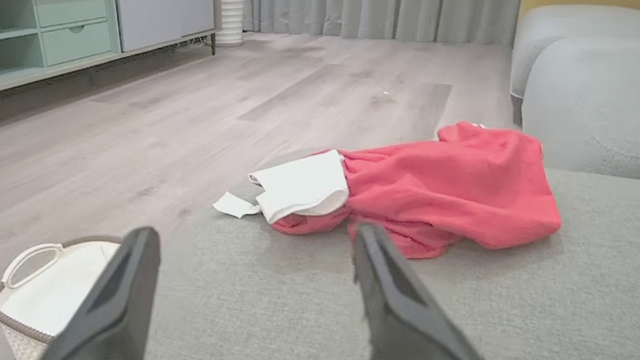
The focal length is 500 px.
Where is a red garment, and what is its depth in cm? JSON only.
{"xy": [450, 189], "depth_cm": 36.9}
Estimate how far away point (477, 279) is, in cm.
33.5
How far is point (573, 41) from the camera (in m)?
1.445
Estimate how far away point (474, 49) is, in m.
3.424
